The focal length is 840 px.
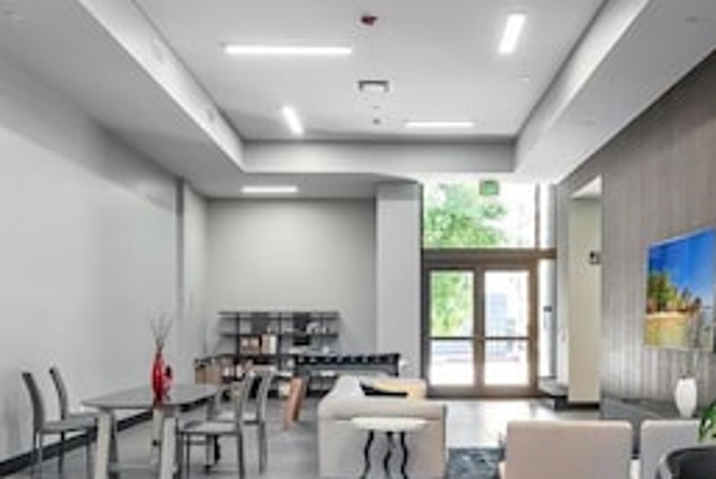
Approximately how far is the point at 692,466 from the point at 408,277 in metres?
10.1

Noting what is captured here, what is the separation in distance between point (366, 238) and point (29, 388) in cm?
848

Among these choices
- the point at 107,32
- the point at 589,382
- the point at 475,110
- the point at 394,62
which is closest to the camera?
the point at 107,32

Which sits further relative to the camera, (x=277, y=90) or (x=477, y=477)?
(x=277, y=90)

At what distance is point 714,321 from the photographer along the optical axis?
6.46 meters

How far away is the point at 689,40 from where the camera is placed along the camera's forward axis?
6.72 m

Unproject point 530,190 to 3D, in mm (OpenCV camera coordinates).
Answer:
(3064, -813, 14713)

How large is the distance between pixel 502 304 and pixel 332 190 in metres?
3.53

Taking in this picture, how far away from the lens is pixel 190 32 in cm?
809

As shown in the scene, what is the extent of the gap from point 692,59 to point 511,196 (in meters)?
7.61

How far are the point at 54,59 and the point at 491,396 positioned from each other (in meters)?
9.18

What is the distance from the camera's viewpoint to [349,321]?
1463 cm

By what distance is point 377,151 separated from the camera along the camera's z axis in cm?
1229

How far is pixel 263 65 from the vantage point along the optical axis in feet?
29.4

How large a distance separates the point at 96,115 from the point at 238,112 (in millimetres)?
1926

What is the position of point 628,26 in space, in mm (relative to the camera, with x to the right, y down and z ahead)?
(2079, -1598, 6503)

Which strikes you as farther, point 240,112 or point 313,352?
point 313,352

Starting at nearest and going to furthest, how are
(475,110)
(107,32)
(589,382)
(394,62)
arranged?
(107,32) → (394,62) → (475,110) → (589,382)

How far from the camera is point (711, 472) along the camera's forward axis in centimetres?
298

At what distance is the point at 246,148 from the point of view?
12394 mm

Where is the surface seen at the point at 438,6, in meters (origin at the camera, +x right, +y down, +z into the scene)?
(0.71, -1.92, 7.32)

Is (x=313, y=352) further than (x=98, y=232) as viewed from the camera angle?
Yes

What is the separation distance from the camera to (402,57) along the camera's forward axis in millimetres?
8616
